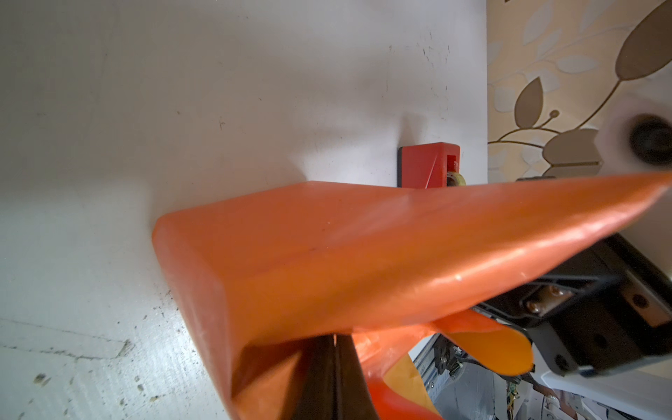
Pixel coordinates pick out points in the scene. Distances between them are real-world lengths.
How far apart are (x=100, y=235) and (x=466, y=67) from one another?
2.091ft

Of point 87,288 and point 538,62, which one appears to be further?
point 538,62

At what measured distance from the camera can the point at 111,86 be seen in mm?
143

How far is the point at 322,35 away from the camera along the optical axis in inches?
9.70

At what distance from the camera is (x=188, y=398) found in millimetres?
181

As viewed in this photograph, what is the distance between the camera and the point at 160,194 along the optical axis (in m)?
0.163

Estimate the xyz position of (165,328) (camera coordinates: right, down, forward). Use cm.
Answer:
(-12.2, 8.0, 16.8)

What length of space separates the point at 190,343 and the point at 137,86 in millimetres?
174

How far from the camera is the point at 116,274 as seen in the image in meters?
0.149

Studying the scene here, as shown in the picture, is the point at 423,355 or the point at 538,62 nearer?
the point at 423,355

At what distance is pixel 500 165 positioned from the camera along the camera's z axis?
2.202ft

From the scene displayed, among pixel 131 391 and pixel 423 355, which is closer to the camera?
pixel 131 391

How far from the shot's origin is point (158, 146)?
16.0 centimetres

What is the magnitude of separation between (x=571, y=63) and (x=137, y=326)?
0.857 meters

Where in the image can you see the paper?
(327, 254)

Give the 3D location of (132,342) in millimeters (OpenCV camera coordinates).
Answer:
(-136, 83, 157)

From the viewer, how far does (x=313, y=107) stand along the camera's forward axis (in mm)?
244

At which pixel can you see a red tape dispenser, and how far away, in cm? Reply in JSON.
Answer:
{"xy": [429, 163], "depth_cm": 31.5}

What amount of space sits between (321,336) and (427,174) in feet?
0.919
